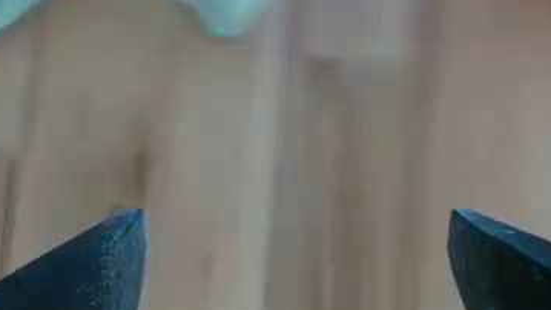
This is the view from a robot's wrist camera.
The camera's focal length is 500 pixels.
**Question:** Does pixel 28,105 or pixel 95,247 sit farther from the camera? Tell me briefly.
**Answer:** pixel 28,105

**Question:** Does pixel 478,292 or pixel 152,220 sit farther from the camera? Tell me briefly.
**Answer:** pixel 152,220

**Question:** What's the z-distance of pixel 315,75 from the camera? Tell me briefly.
**Answer:** Maybe 17.8 cm.

**Question:** what is distance of pixel 410,211 to the camera
Tell me briefly.
**Answer:** 17.2 cm.

**Question:** Depth to pixel 188,89, please. Answer in a sentence.
**Answer:** I'd estimate 17.8 cm.

